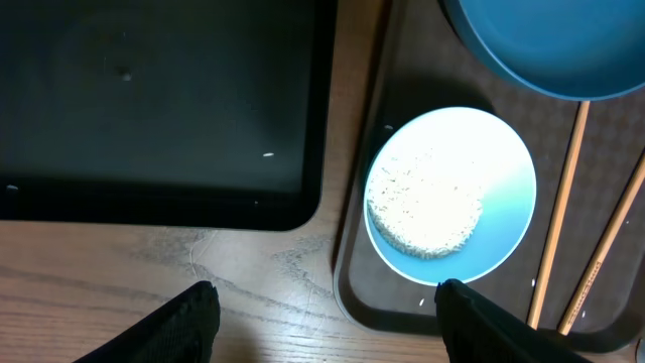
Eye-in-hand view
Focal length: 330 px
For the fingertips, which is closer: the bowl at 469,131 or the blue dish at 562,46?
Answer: The bowl
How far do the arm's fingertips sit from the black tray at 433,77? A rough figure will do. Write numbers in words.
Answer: Twenty-one centimetres
